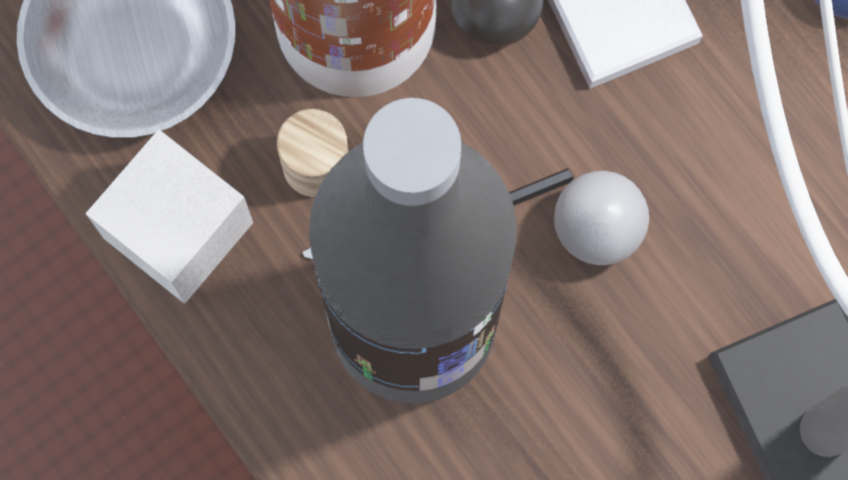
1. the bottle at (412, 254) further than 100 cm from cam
no
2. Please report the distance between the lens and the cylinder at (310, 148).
85.7 cm
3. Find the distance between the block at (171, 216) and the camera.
84.0 cm
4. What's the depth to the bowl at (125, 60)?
90.3 cm
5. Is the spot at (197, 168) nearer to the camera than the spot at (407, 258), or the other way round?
the spot at (407, 258)
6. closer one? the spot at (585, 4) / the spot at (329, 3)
the spot at (329, 3)
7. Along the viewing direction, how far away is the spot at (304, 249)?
88.7 cm
